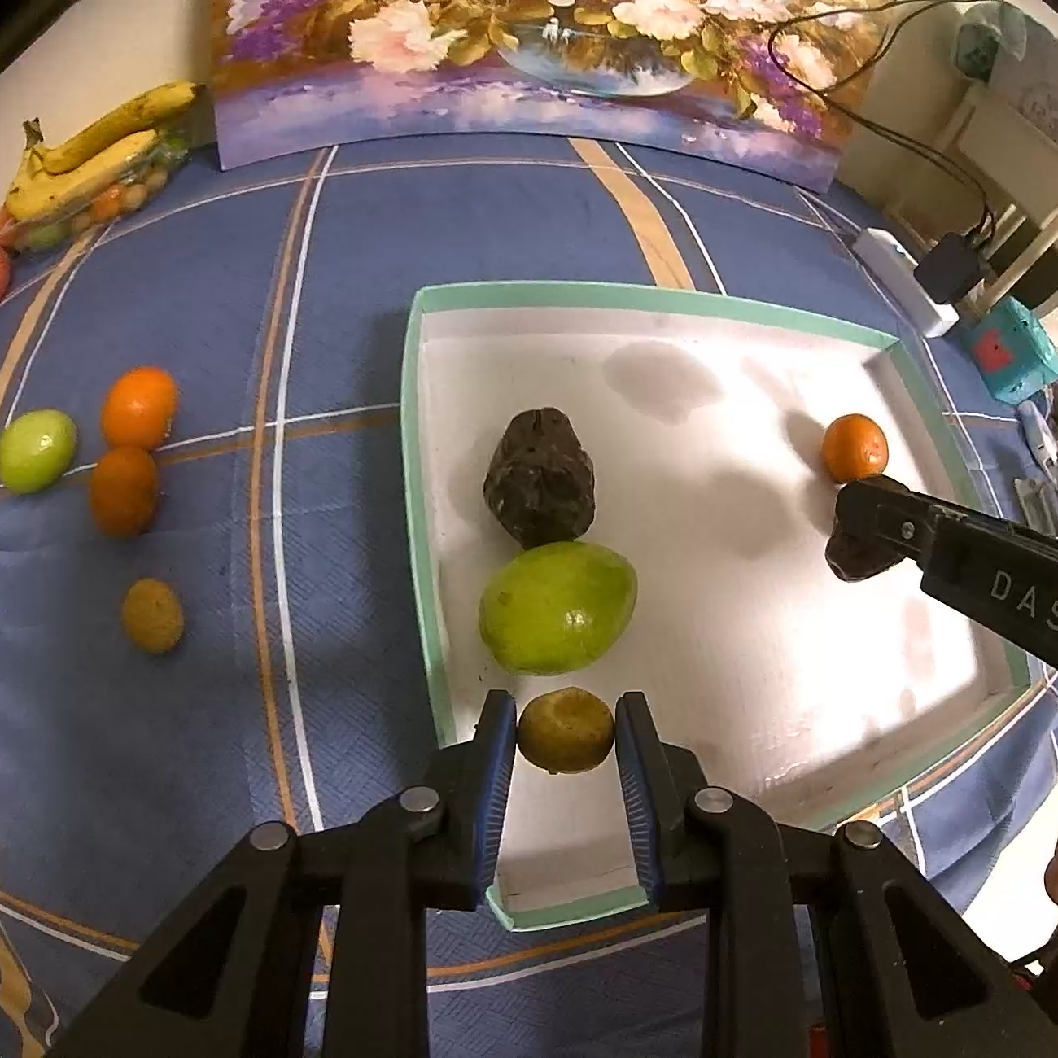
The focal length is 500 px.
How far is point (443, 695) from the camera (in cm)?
13.9
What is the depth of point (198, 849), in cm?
11.9
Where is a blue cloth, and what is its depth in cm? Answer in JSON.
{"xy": [186, 284], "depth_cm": 18.6}
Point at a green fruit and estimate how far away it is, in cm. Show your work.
Pixel: (557, 608)
Endpoints: (480, 607), (633, 607)
Size in pixels = 633 − 480 = 153 px
Real size ≈ 4.5 cm
Depth = focal length × real size ÷ size in pixels = 500 × 4.5 ÷ 153 = 14.7 cm
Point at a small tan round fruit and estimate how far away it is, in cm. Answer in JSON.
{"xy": [566, 729], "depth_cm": 11.0}
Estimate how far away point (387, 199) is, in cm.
22.8
